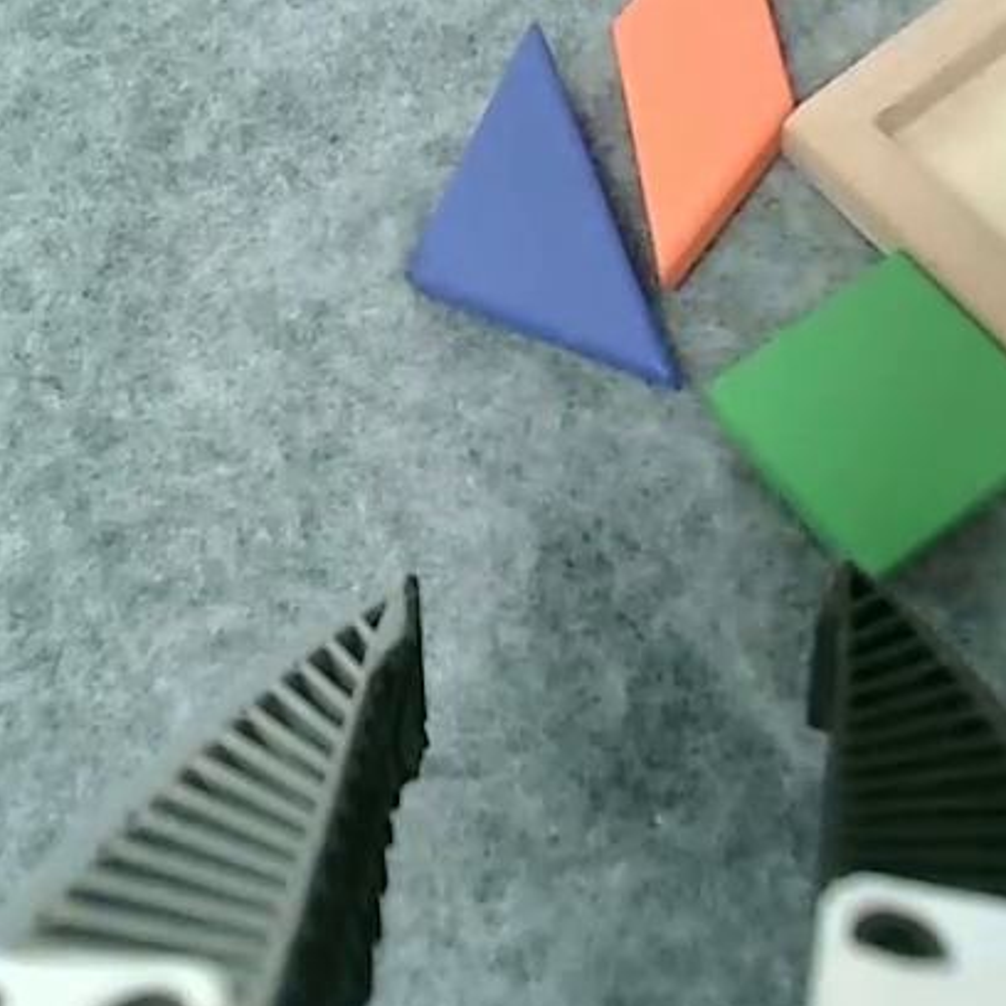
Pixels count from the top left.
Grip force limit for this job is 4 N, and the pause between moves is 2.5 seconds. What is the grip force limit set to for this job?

4 N

Would you mind estimating how wide the green square near (888, 413) is? Give it in centimeters. Round it.

4

camera to the green square near (888, 413) distance pls
Give it in centimeters. Round it.

15

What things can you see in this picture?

Blue triangle, orange piece, green square, wooden tray or frame, gripper fingers, grey surface

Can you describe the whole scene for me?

A gripper with two dark, ribbed fingers is open above a mottled grey, felt-like surface. Ahead of it lie a blue triangle, an orange four-sided piece and a green square. Part of a light wooden frame or tray shows at the upper right.

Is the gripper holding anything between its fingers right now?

No, the gripper is open with nothing held between its fingers.

